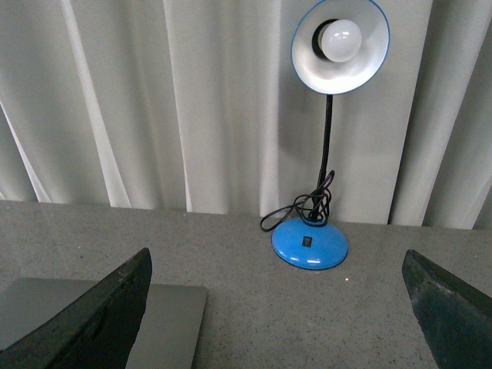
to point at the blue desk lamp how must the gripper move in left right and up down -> right: 0.104m; up: 0.039m
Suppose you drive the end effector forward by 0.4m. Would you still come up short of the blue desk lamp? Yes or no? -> no
